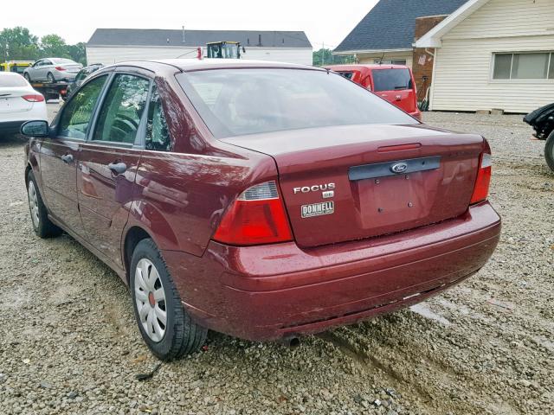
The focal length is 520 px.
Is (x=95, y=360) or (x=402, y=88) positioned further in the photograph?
(x=402, y=88)

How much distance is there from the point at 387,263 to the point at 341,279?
0.87 ft

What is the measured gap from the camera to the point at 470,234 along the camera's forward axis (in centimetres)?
273

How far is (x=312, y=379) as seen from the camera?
2752 millimetres

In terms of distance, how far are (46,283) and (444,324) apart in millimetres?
3019

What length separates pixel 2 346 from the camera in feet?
10.3

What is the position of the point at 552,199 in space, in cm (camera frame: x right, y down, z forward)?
(345, -10, 646)

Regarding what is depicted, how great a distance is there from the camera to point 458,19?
66.5 ft

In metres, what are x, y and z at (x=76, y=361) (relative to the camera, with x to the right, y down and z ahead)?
(-1.15, 0.88, 2.96)

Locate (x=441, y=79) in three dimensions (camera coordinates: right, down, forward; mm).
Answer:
(6890, -5363, 21703)

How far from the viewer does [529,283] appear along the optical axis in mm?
3928

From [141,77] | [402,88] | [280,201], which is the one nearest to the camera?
[280,201]

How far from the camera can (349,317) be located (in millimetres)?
2424

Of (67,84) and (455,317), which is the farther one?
(67,84)

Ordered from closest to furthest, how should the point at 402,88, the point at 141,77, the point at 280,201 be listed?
1. the point at 280,201
2. the point at 141,77
3. the point at 402,88

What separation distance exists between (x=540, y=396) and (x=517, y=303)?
1.11 metres

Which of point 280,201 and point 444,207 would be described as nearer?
point 280,201

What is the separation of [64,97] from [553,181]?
2330 centimetres

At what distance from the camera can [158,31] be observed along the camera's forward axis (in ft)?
201

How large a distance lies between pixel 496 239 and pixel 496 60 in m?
19.8

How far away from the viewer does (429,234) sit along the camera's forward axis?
2.60 metres

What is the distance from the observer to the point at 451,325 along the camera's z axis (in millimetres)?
3299

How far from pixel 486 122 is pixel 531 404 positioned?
53.1ft
